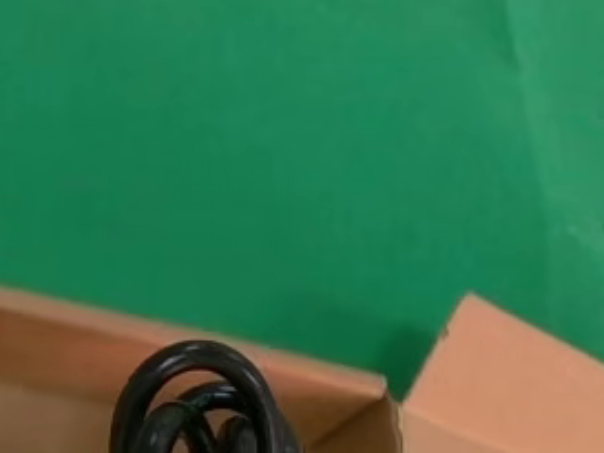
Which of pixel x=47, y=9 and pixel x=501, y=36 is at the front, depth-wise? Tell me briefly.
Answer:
Pixel x=47, y=9, I think.
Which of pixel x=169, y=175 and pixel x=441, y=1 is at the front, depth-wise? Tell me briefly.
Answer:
Pixel x=169, y=175, I think.
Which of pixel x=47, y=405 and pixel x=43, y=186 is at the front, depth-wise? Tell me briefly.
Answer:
Pixel x=47, y=405, I think.
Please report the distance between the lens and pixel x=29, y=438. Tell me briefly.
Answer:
Pixel x=29, y=438 sits about 253mm away.
